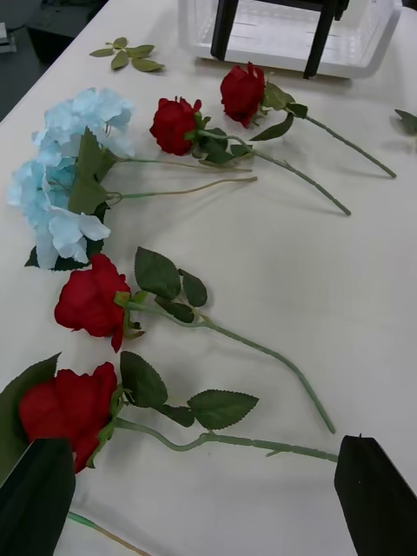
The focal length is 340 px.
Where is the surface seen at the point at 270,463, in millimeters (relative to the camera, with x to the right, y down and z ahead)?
(57, 166, 303)

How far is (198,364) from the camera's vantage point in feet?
1.142

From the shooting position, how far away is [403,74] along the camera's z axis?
2.141ft

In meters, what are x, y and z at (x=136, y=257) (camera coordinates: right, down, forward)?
(-0.077, -0.023, 0.379)

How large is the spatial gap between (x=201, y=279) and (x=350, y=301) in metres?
0.173

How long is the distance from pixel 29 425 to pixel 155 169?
1.201 ft

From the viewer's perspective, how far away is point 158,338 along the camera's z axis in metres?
0.361

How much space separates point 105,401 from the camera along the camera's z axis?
0.871 ft

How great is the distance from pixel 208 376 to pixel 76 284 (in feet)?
0.512

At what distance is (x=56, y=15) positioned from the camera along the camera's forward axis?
1938mm

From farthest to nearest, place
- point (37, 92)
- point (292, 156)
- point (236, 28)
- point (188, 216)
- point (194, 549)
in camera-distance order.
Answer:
point (236, 28), point (37, 92), point (292, 156), point (188, 216), point (194, 549)

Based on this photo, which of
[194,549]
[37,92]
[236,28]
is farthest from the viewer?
[236,28]

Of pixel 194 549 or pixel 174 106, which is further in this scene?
pixel 174 106

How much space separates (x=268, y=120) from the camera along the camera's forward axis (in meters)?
0.564

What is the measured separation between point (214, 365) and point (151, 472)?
0.111 meters

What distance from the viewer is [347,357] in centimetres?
35.6

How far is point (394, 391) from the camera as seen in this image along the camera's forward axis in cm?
34.0

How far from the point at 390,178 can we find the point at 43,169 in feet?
1.540

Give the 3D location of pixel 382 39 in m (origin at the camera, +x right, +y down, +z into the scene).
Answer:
(0.292, -0.397, 0.560)

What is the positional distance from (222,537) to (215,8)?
2.878 ft

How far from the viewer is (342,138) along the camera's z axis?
54.4 cm

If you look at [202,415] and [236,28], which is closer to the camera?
[202,415]

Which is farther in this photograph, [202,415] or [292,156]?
[292,156]
